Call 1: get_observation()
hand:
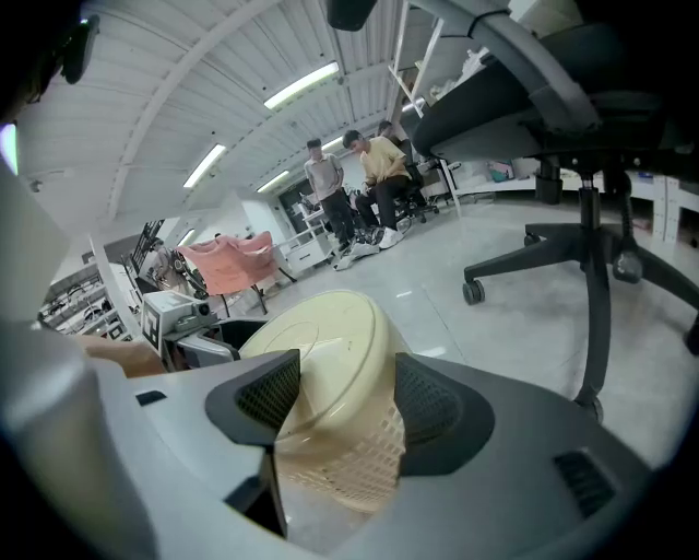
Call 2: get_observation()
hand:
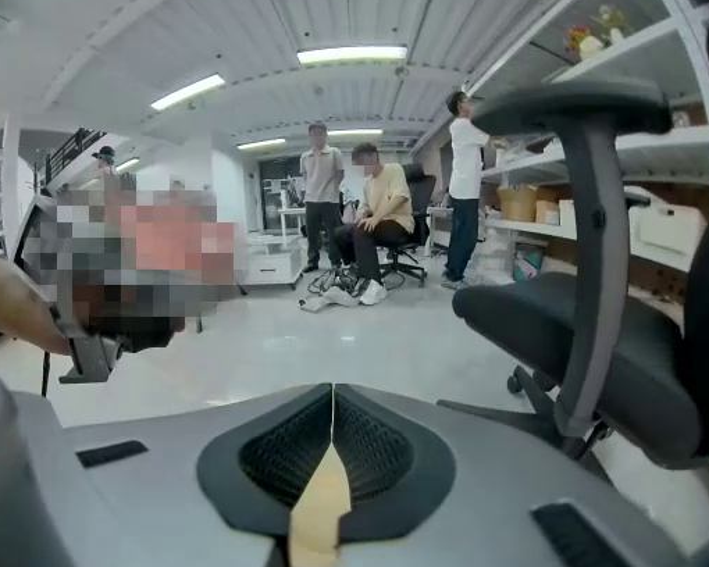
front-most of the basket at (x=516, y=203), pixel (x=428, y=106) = the basket at (x=516, y=203)
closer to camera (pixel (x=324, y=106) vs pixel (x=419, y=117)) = pixel (x=324, y=106)
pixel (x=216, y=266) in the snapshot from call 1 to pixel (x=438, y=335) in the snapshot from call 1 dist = 1.5 metres
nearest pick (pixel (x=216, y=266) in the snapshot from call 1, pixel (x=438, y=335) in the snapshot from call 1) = pixel (x=438, y=335) in the snapshot from call 1
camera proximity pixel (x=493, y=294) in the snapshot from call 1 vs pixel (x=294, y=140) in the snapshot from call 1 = pixel (x=493, y=294) in the snapshot from call 1
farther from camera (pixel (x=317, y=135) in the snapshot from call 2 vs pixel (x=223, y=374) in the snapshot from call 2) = pixel (x=317, y=135) in the snapshot from call 2
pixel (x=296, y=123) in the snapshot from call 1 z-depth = 2.9 metres
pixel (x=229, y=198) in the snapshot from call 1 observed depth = 4.3 metres
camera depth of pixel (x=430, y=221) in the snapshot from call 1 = 1.6 metres
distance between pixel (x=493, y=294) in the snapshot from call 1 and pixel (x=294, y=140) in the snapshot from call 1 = 5.2 metres
